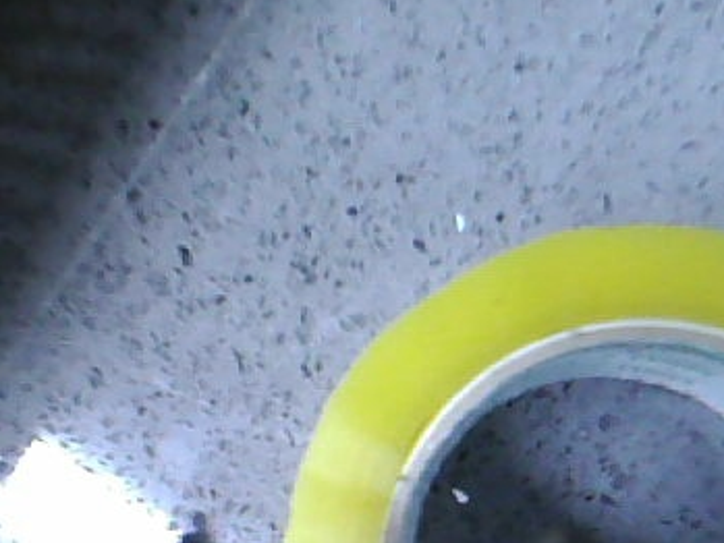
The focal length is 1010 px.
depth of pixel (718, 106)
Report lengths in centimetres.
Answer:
approximately 21.0 cm
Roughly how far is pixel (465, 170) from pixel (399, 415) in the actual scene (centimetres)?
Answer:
approximately 7.3 cm
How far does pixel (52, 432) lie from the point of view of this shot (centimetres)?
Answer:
approximately 21.1 cm
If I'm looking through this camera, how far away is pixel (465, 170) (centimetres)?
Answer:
approximately 21.3 cm
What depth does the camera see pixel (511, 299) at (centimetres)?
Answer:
approximately 15.9 cm
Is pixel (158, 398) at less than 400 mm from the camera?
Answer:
yes
